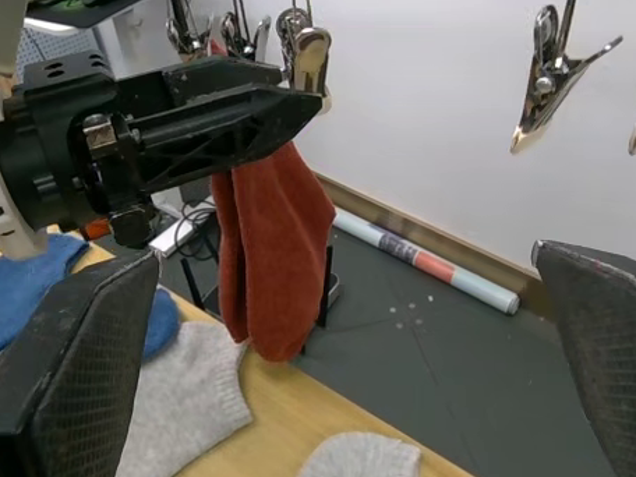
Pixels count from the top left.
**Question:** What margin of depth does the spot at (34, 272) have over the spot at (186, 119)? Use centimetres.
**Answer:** 28.1 cm.

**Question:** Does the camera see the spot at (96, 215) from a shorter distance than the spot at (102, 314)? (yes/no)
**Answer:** No.

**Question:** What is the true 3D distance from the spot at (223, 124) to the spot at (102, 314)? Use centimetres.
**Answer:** 10.2 cm.

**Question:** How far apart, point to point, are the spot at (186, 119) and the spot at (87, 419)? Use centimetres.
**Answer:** 11.4 cm.

